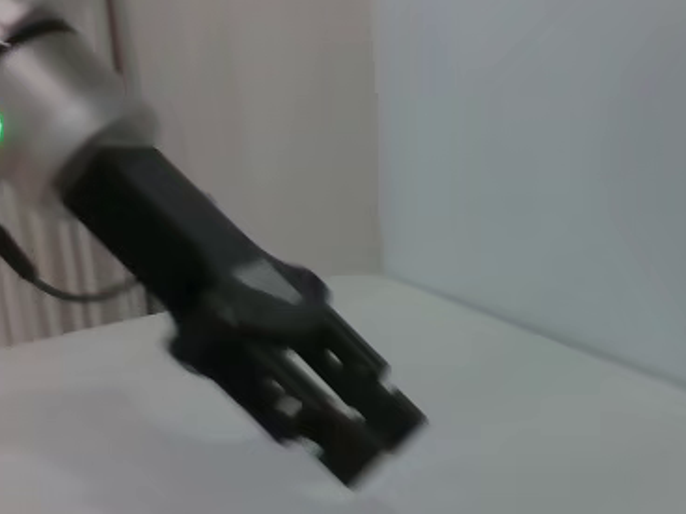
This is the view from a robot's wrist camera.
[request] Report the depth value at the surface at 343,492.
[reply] Approximately 50.4 centimetres
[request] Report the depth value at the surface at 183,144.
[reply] Approximately 133.7 centimetres
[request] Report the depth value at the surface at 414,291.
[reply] Approximately 82.0 centimetres
